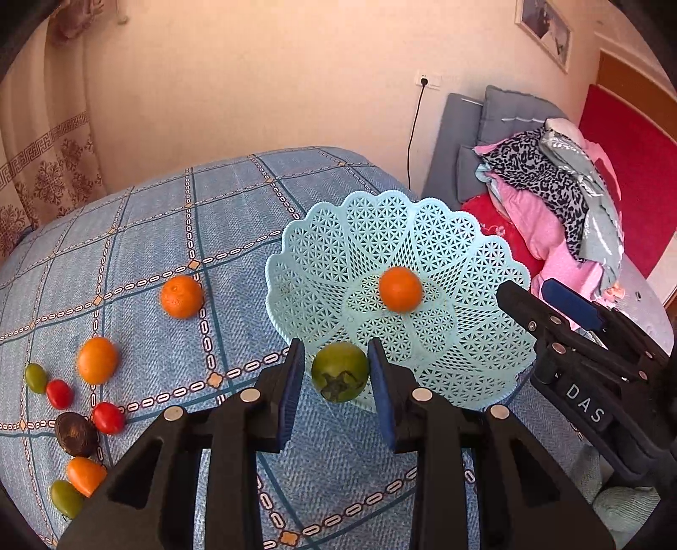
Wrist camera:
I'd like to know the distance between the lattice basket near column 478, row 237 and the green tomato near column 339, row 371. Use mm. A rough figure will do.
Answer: 203mm
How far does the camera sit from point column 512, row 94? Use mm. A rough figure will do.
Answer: 925mm
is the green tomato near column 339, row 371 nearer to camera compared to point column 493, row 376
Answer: yes
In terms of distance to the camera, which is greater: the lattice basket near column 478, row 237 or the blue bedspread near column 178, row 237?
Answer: the blue bedspread
